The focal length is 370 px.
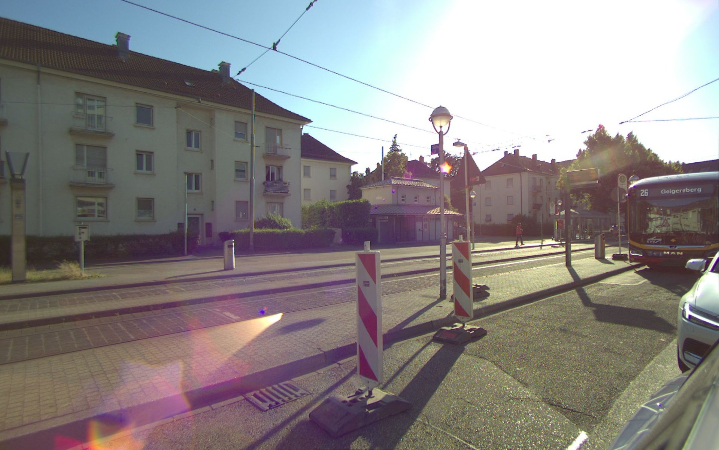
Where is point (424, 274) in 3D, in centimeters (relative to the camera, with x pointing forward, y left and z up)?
(1189, -224, -166)

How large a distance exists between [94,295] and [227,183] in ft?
61.7

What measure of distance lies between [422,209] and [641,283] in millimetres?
26274

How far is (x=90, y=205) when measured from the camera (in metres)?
22.2

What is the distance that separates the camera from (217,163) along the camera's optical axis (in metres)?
26.7

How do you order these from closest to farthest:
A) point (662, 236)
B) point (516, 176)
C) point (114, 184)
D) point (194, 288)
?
point (194, 288)
point (662, 236)
point (114, 184)
point (516, 176)

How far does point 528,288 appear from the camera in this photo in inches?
319

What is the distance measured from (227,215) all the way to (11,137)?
12.2m

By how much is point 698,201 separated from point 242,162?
25.6 m

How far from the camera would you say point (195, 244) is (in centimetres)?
2189

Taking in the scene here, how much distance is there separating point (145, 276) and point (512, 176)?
201ft

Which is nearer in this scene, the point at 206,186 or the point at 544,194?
the point at 206,186

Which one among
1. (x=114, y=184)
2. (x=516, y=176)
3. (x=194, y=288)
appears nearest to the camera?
(x=194, y=288)

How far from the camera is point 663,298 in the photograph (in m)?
7.60

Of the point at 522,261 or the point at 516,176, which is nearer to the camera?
the point at 522,261

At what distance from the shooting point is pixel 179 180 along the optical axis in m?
25.5

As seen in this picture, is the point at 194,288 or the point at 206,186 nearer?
the point at 194,288

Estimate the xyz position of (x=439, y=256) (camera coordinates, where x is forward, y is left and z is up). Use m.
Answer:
(19.31, -4.41, -1.78)

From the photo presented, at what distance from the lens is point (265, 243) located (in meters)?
24.2

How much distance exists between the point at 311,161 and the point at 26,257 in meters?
34.3

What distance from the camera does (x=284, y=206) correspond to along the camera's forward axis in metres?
30.3

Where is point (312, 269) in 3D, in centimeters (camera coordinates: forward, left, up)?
(1403, 160, -177)

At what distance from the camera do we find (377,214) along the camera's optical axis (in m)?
34.1
